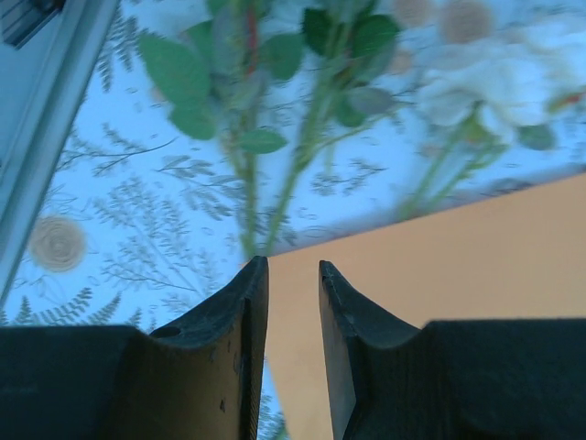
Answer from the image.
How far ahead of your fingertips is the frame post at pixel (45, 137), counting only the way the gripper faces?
roughly 12.4 centimetres
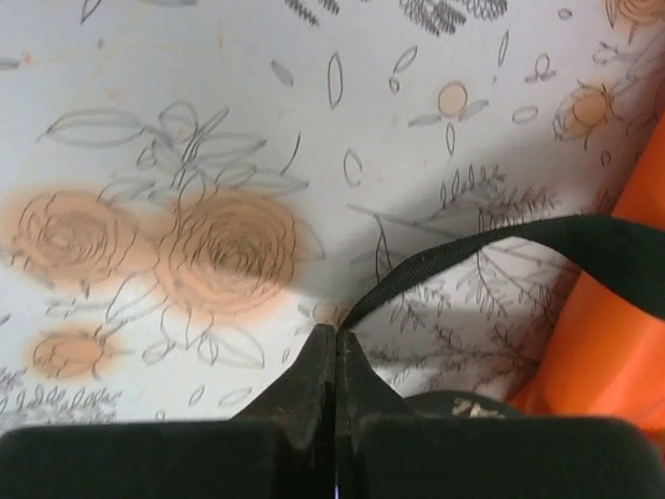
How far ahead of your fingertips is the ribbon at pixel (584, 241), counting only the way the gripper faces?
roughly 2.5 centimetres
